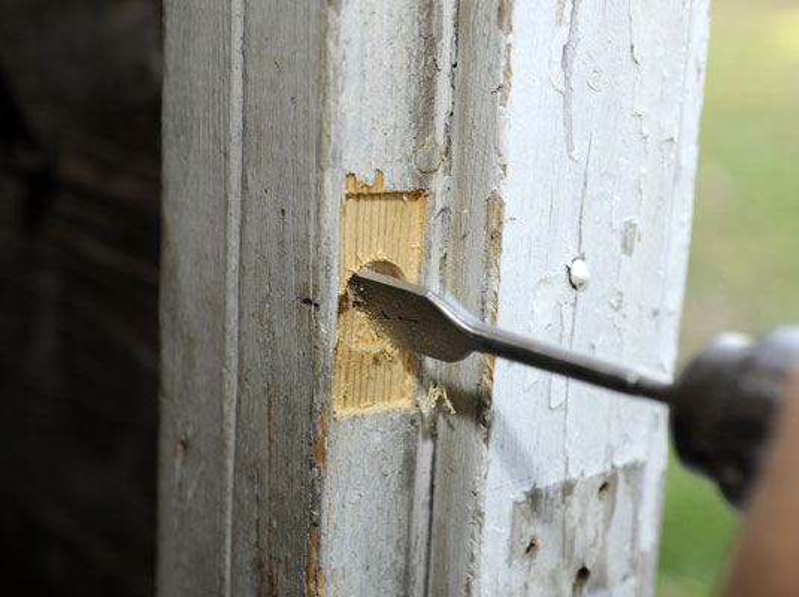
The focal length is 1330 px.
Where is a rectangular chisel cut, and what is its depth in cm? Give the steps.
Position in the image: (387, 254)
Edge pixels: (366, 412), (381, 173)
Apparent size = √((381 - 366)² + (412 - 173)²) = 239 px
Real size ≈ 7.0 cm
Distance from the camera = focal length · real size / apparent size = 1330 · 7.0 / 239 = 39.0 cm
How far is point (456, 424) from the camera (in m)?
0.401
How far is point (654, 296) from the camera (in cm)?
42.3
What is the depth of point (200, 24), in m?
0.411
